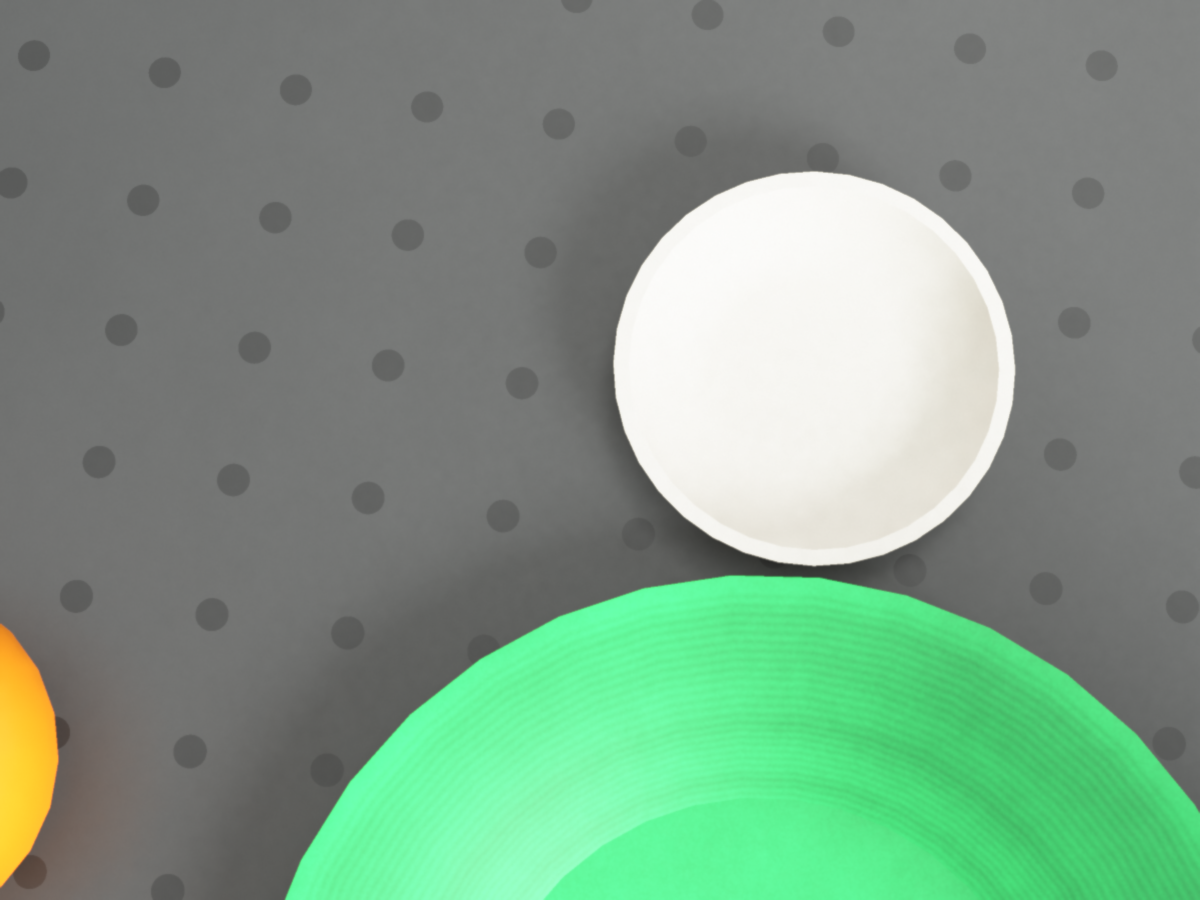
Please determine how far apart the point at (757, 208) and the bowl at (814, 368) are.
3.4 centimeters

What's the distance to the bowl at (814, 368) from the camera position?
50.9 centimeters

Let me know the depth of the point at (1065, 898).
48.7 centimeters

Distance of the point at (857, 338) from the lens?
51.0 centimeters

